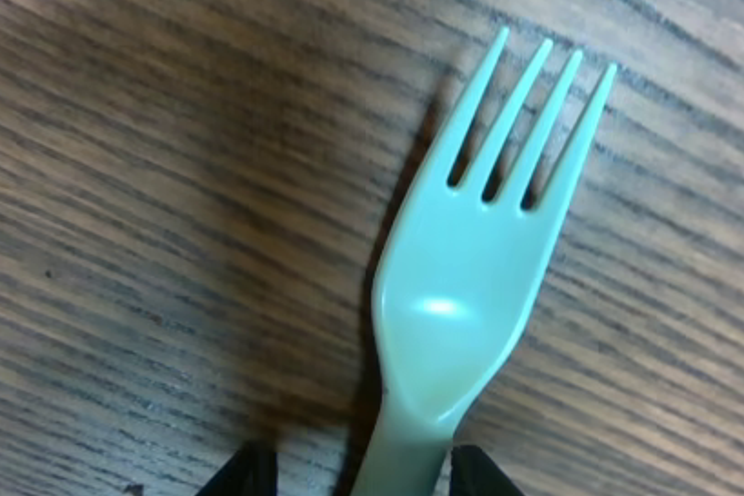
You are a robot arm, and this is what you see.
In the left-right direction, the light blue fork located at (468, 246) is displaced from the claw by 0.7 in right.
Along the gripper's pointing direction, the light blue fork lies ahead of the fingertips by 0.6 in.
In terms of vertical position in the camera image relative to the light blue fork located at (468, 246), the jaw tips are further down.
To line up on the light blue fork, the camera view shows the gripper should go up.
